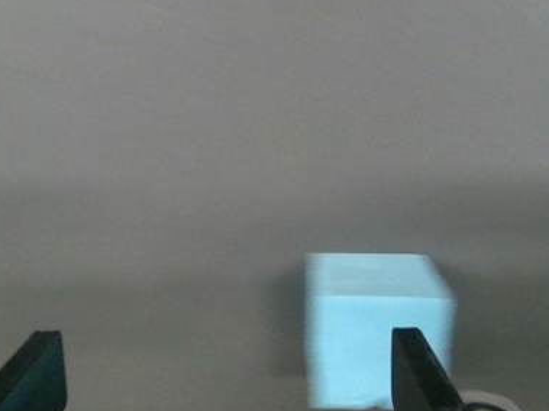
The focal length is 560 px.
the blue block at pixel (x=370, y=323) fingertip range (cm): 12
